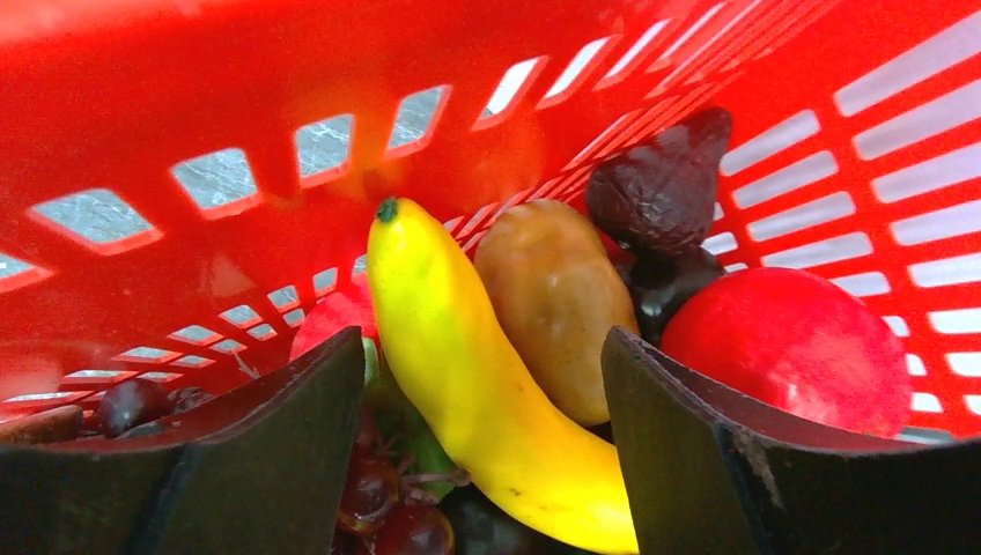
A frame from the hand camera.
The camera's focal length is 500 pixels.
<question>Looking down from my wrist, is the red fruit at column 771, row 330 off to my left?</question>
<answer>No</answer>
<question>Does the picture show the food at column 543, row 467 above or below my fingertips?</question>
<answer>Below</answer>
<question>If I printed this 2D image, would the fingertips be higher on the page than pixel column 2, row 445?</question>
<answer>Yes</answer>
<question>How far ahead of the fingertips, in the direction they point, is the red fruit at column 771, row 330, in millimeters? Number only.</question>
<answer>7</answer>
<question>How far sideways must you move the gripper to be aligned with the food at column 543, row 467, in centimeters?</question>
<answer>right by 2</answer>
